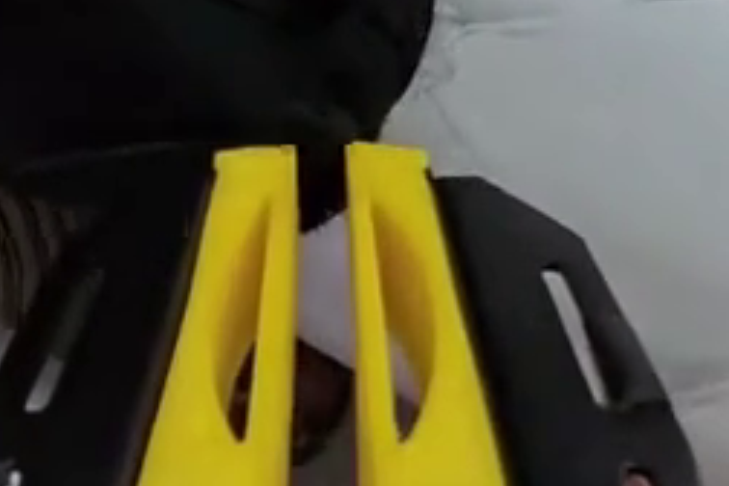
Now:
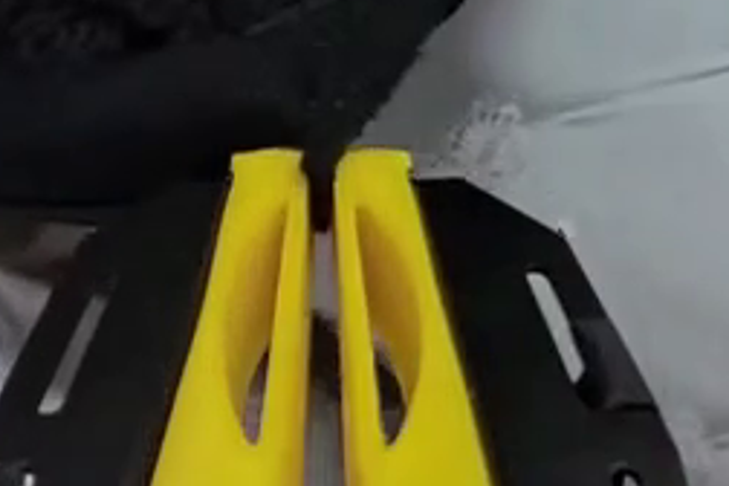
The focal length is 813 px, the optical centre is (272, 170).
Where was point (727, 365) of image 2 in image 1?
[692, 317]
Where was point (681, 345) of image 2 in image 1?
[629, 289]
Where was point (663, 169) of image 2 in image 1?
[614, 94]
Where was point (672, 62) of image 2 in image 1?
out of view
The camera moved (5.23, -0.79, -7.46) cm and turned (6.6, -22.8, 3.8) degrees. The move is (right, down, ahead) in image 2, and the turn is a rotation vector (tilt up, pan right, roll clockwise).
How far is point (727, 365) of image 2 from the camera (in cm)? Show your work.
In image 1: (692, 317)
Lens distortion: too large to triangulate
Estimated depth ≈ 21.9 cm
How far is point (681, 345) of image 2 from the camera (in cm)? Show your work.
In image 1: (629, 289)
Lens distortion: too large to triangulate
Estimated depth ≈ 22.9 cm
